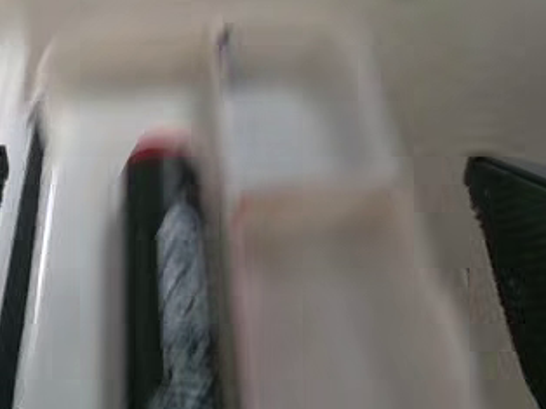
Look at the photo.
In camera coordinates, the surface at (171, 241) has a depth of 15 cm.
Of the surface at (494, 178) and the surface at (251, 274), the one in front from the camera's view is the surface at (494, 178).
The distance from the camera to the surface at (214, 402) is 13 cm.
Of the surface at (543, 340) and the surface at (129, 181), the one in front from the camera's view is the surface at (543, 340).
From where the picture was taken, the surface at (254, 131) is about 18 cm away.
